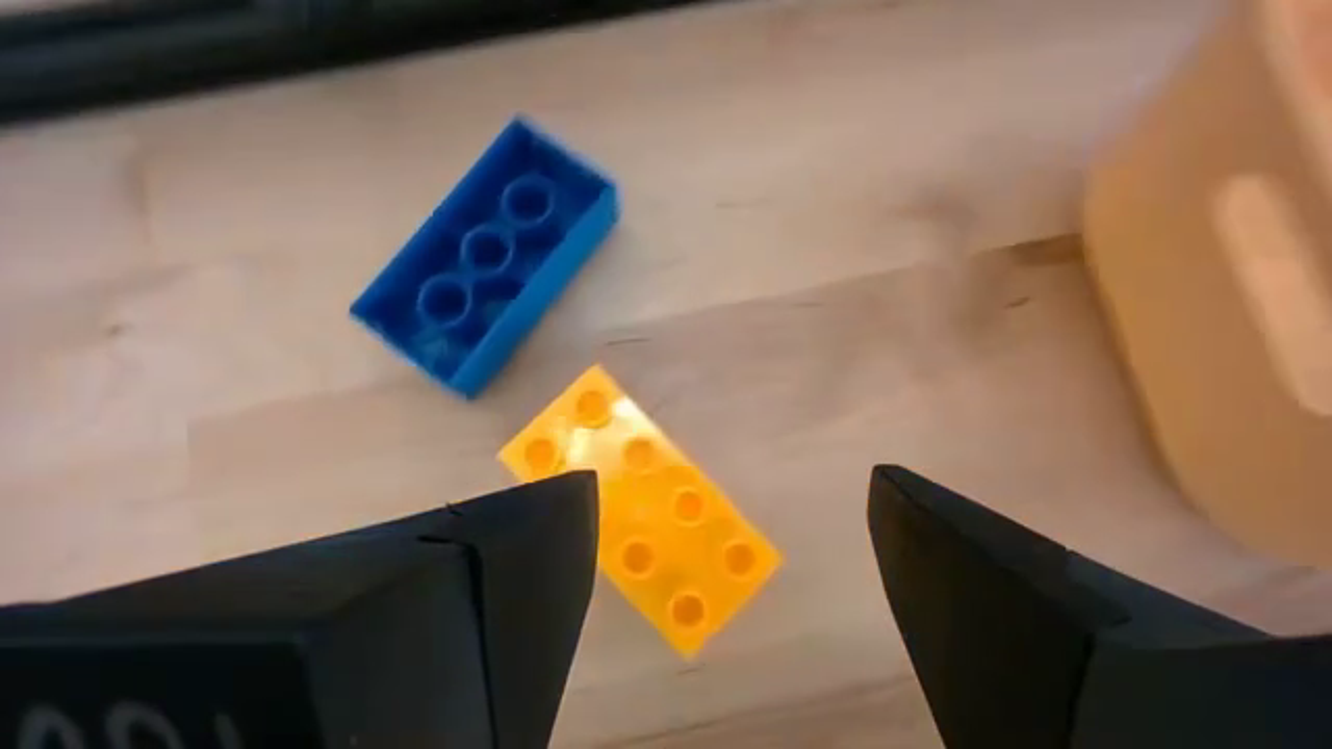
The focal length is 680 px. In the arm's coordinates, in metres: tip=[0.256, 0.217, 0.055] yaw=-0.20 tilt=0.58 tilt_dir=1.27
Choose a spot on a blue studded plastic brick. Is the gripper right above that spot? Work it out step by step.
Blue studded plastic brick: at (485, 254)
Where the gripper would land: (707, 508)
Gap right in the image ≈ -0.055 m
Gap up in the image ≈ 0.063 m
Image right, in the arm's axes = (cos(yaw), sin(yaw)) = (cos(-0.20), sin(-0.20)) = (0.980, -0.199)
Image up, in the arm's axes = (-sin(yaw), cos(yaw)) = (0.199, 0.980)
Move = gap right × image right + gap up × image up = -0.055 × (0.980, -0.199) + 0.063 × (0.199, 0.980) = (-0.041, 0.073) m
Goal = tip + move = (0.256, 0.217) + (-0.041, 0.073) = (0.215, 0.290) m
Length of the move = √((-0.041)² + 0.073²) = 0.084 m
Lined up (within 0.02 m)? 0.084 ≥ 0.02, so no
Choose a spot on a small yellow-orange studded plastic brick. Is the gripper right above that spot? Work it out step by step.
Small yellow-orange studded plastic brick: at (644, 510)
Where the gripper would land: (707, 508)
Gap right in the image ≈ -0.014 m
Gap up in the image ≈ 0.000 m
Image right, in the arm's axes = (cos(yaw), sin(yaw)) = (cos(-0.20), sin(-0.20)) = (0.980, -0.199)
Image up, in the arm's axes = (-sin(yaw), cos(yaw)) = (0.199, 0.980)
Move = gap right × image right + gap up × image up = -0.014 × (0.980, -0.199) + 0.000 × (0.199, 0.980) = (-0.014, 0.003) m
Goal = tip + move = (0.256, 0.217) + (-0.014, 0.003) = (0.242, 0.220) m
Length of the move = √((-0.014)² + 0.003²) = 0.014 m
Lined up (within 0.02 m)? 0.014 < 0.02, so yes
